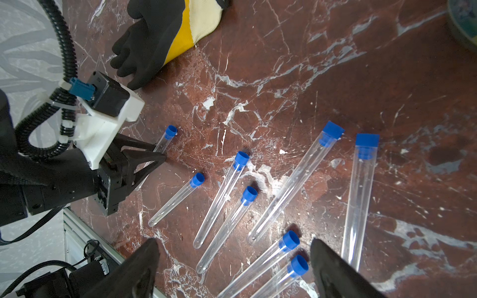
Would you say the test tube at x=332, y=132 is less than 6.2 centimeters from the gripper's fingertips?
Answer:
no
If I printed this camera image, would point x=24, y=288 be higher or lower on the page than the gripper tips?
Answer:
lower
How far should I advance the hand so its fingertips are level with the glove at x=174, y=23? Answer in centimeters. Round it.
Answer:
about 21 centimeters
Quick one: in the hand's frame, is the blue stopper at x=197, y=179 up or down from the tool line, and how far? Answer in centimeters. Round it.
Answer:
5 centimeters down
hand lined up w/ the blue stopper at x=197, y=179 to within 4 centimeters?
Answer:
no
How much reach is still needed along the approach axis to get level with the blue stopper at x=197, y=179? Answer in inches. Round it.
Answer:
about 5 inches
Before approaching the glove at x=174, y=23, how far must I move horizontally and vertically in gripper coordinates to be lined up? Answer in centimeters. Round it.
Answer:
8 centimeters to the left and 13 centimeters up
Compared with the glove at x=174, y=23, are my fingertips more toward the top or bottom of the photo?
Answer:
bottom
